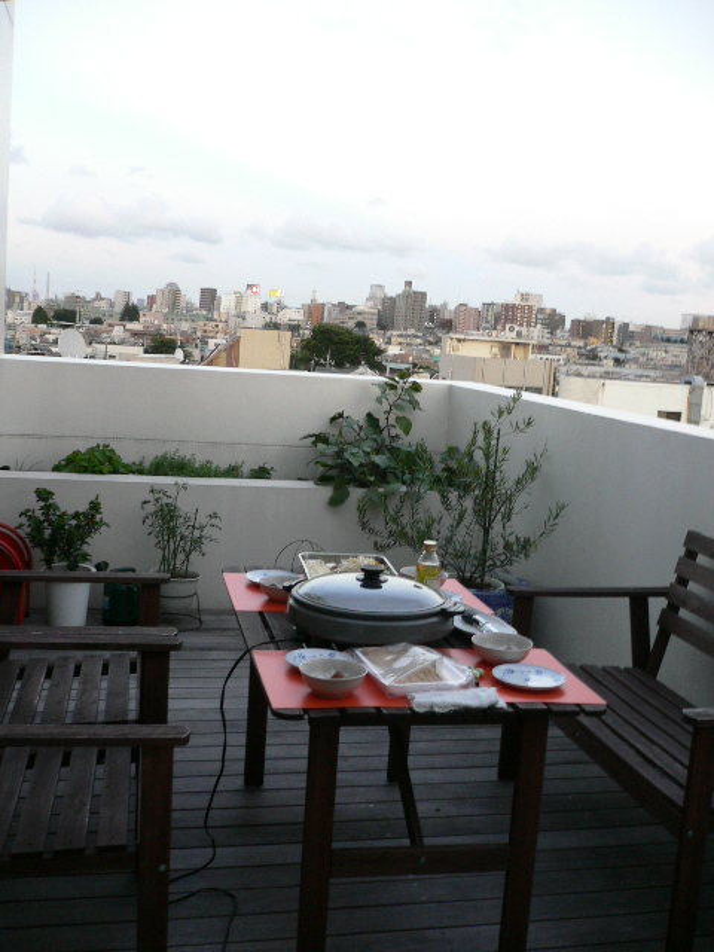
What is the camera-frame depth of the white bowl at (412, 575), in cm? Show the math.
Opposite edges: (399, 569), (448, 578)
Real span parallel to the image plane ≈ 15.4 cm
Span in pixels = √((448 - 399)² + (578 - 569)²) = 50 px
Focal length ≈ 960 px
Distance = focal length · real span / span in pixels = 960 · 15.4 / 50 = 295.7 cm
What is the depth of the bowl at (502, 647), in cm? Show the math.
Opposite edges: (472, 646), (532, 646)
Real span parallel to the image plane ≈ 15.1 cm
Span in pixels = 532 - 472 = 60 px
Distance = focal length · real span / span in pixels = 960 · 15.1 / 60 = 241.6 cm
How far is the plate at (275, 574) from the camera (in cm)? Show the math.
Opposite edges: (245, 574), (300, 576)
Real span parallel to the image plane ≈ 17.3 cm
Span in pixels = √((300 - 245)² + (576 - 574)²) = 55 px
Distance = focal length · real span / span in pixels = 960 · 17.3 / 55 = 302.0 cm
